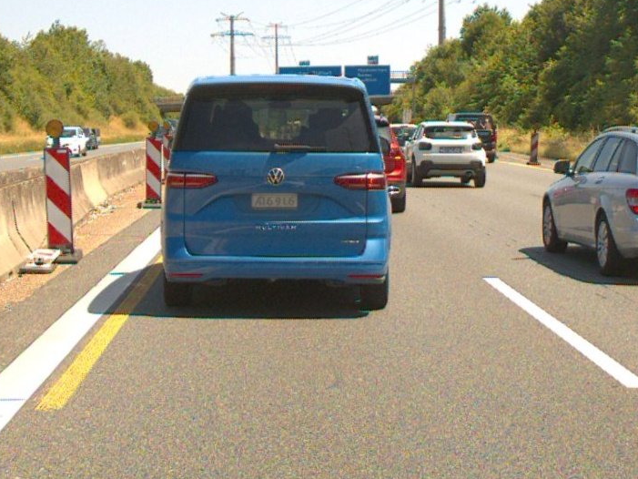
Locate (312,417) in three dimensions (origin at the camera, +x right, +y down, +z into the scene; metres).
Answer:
(-0.03, 0.88, 7.77)

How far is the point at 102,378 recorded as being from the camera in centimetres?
889

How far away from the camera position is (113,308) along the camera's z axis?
39.7ft

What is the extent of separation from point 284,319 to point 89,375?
9.47 feet

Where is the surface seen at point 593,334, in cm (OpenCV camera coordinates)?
(200, 66, 1079)

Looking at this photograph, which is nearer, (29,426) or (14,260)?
(29,426)

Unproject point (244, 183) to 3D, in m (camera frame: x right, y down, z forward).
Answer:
(-0.59, -0.42, 11.48)

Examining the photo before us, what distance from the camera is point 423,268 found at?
15.6m

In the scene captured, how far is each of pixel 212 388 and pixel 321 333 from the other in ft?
8.05

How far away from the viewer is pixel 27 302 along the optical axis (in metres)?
12.3

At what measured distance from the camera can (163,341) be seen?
10378 millimetres

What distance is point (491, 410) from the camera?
7997 millimetres

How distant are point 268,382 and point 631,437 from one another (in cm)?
231

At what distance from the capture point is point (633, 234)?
1418cm

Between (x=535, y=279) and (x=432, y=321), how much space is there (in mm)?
3341

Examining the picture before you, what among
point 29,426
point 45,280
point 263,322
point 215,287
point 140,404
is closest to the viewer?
point 29,426

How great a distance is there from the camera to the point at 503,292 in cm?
1328

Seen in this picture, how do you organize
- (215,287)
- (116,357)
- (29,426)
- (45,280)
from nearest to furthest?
1. (29,426)
2. (116,357)
3. (215,287)
4. (45,280)

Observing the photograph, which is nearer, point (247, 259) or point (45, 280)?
point (247, 259)

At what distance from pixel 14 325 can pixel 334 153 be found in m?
2.75

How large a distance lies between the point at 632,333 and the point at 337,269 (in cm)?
230

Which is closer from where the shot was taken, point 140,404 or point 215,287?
point 140,404

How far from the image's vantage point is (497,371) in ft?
30.3
